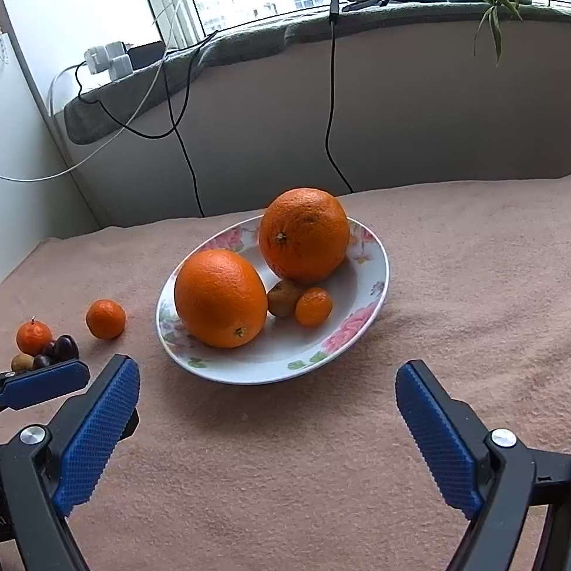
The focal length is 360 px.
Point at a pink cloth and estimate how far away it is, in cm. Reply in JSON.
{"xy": [257, 520], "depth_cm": 15.6}
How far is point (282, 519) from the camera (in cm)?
15.4
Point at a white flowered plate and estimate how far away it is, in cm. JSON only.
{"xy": [286, 350], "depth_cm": 23.6}
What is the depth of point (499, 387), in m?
0.171
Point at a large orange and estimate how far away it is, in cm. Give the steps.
Pixel: (221, 305)
Opposite edges: (220, 249), (220, 348)
Span in the image = 348 - 249 = 99 px
Real span ~ 6.6 cm
Distance from the camera = focal length * real span / span in the image = 360 * 6.6 / 99 = 24.0 cm
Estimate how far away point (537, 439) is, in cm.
13.7
